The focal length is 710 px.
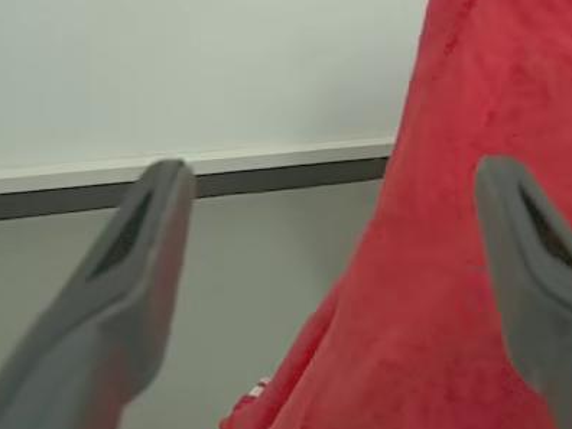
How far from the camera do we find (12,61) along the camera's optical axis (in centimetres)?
69.6

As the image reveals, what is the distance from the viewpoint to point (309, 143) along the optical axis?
3.025 ft

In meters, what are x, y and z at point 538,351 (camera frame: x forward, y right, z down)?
(0.085, 0.030, 0.016)

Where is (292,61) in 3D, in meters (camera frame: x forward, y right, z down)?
(0.818, 0.009, -0.182)

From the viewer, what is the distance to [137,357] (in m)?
0.09

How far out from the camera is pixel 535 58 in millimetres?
145

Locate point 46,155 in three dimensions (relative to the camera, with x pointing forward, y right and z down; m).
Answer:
(0.790, -0.263, -0.068)

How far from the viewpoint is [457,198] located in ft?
0.49

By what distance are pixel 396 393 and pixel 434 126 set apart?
0.06m

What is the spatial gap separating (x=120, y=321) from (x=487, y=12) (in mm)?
107

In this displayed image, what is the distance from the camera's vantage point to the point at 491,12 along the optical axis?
149mm

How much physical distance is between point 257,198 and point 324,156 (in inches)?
4.15

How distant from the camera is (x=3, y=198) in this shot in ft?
2.61

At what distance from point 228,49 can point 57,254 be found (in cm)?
30.0

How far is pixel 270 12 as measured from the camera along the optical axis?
0.76m

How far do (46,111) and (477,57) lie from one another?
671mm

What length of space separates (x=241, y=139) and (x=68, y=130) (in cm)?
20.8

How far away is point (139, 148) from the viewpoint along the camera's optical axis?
32.58 inches
